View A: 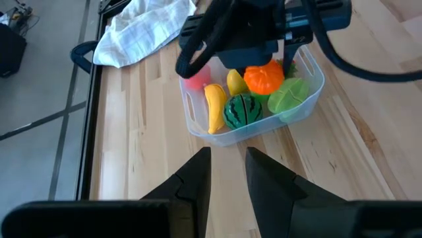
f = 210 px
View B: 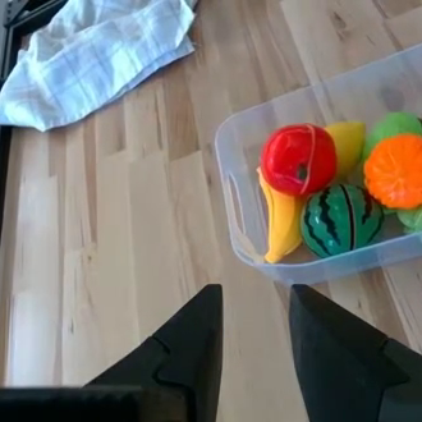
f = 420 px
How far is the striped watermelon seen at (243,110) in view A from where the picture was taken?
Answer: About 12.8 inches.
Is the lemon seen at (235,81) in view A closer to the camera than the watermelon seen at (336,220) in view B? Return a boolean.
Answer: False
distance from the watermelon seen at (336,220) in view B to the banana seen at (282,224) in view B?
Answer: About 1.9 inches.
